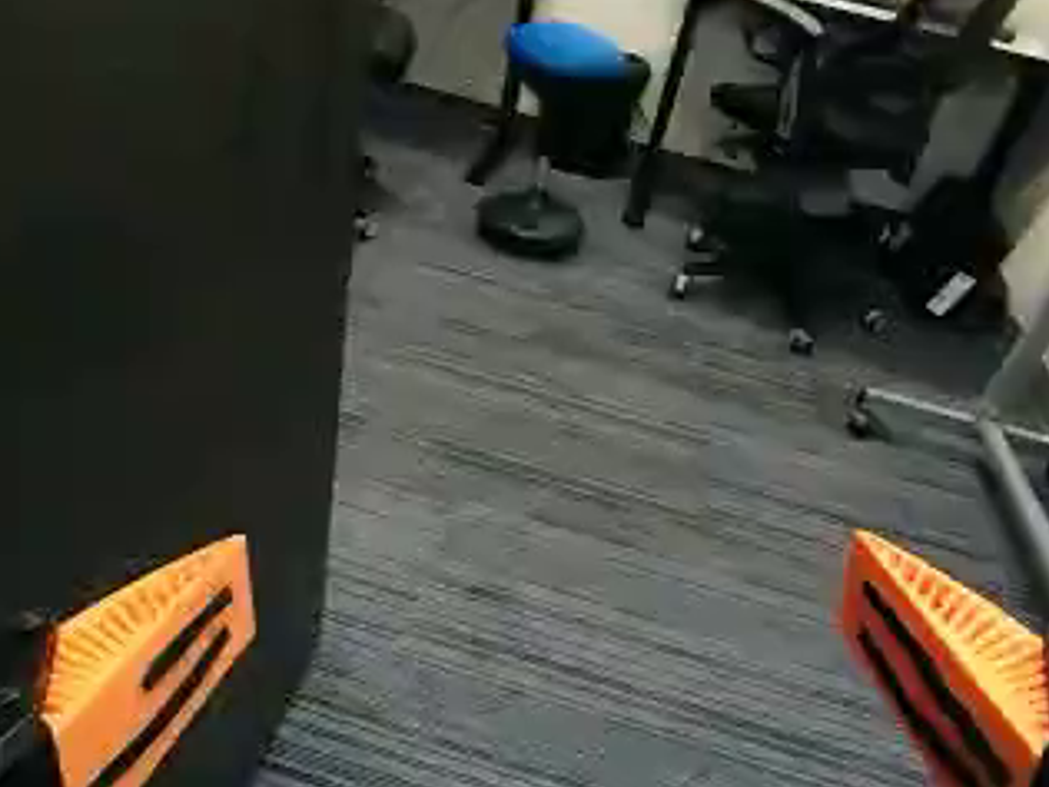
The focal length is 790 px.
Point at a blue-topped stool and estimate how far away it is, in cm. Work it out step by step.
Location: (582, 78)
Edges: (543, 258), (583, 29)
Size in pixels = sqrt((583 - 543)^2 + (258 - 29)^2) = 232 px
True size ≈ 61.7 cm
Depth = focal length * true size / size in pixels = 790 * 61.7 / 232 = 210.1 cm
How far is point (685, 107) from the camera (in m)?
2.913
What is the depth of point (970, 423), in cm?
181.9
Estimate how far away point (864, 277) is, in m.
2.652
